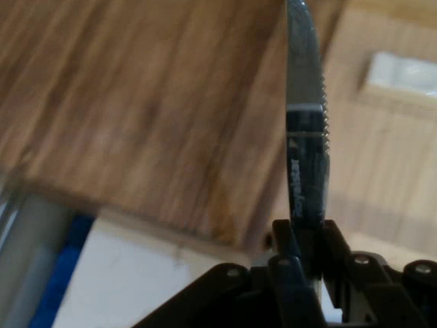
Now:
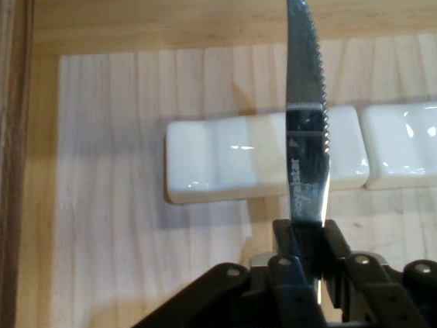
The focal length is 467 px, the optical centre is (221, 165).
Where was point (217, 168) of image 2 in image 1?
[392, 79]
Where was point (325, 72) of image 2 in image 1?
out of view
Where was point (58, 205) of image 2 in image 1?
hidden
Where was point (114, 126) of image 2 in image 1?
[341, 47]
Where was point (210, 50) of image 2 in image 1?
[405, 25]
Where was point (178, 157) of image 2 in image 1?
[374, 68]
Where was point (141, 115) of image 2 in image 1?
[357, 46]
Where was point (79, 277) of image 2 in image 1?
hidden
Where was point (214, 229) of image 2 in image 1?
[377, 111]
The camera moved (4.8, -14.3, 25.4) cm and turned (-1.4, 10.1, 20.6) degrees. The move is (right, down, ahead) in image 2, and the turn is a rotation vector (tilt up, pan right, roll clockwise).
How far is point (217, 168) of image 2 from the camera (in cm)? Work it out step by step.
Match in image 1: (392, 79)
Lens distortion: small
Without the rotation = (392, 79) rotated by (1.4, -10.1, -20.6) degrees = (265, 32)
Parallax in y = 32 − 168 = -136 px
Pixels from centre = 32 − 165 = -133 px
Depth = (focal length × move down − pixels from centre × move ahead) / parallax = (467 × (-14.3) − (-133) × 25.4) / (-136) = (-6678.1 − (-3378.2)) / (-136) = -3299.9 / (-136) = 24.3 cm
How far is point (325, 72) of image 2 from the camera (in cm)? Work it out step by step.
Match in image 1: out of view, so can't triangulate
Estimated depth ≈ 27.9 cm
